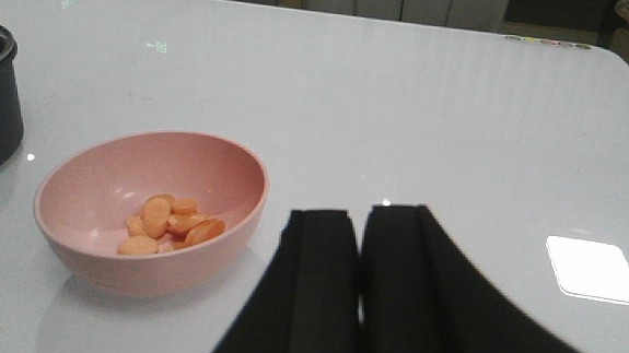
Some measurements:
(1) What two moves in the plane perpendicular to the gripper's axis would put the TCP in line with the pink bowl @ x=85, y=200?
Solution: 7in to the left; 4in down
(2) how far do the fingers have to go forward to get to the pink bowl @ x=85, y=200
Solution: approx. 8in
